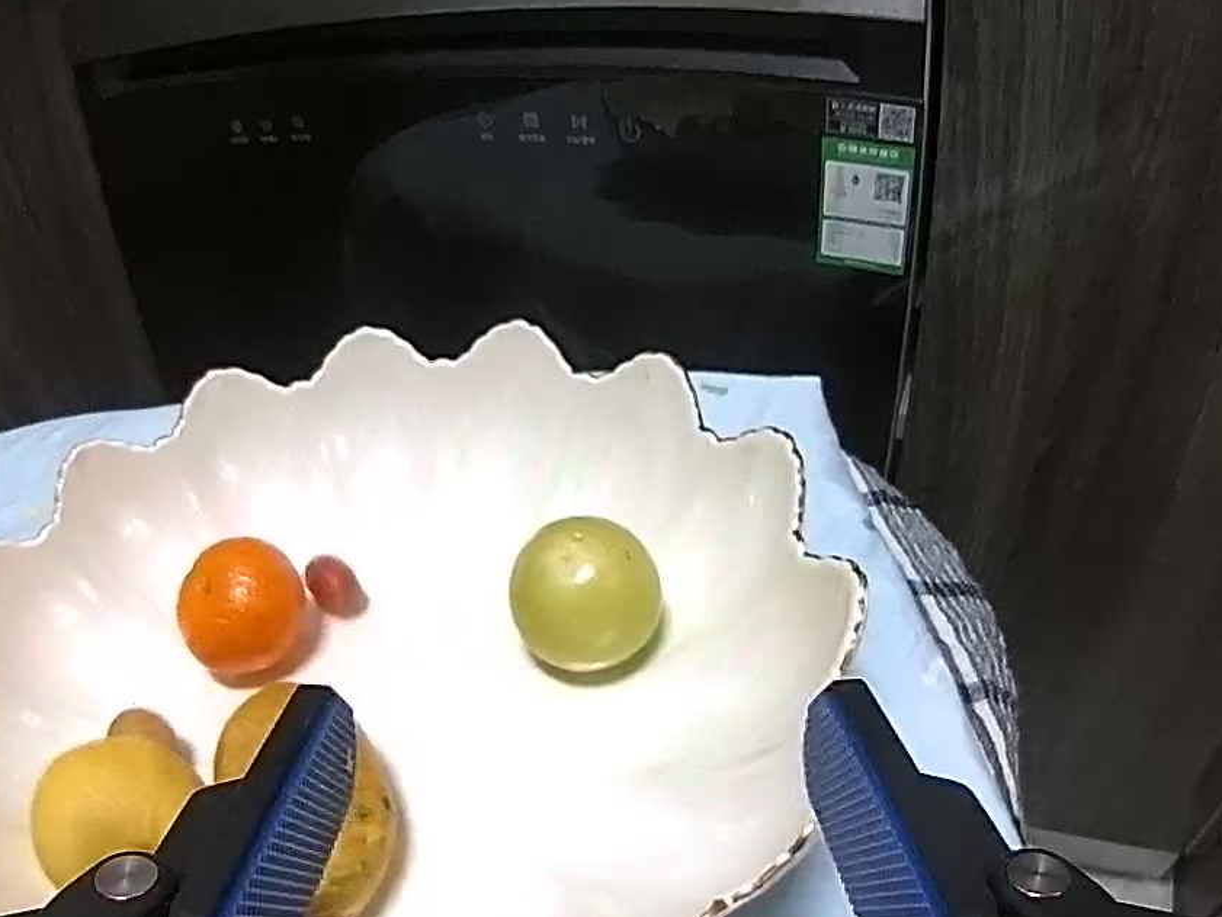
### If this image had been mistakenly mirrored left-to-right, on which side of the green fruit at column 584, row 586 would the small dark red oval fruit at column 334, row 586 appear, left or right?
Right.

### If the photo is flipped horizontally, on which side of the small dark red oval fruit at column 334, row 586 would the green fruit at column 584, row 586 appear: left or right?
Left.

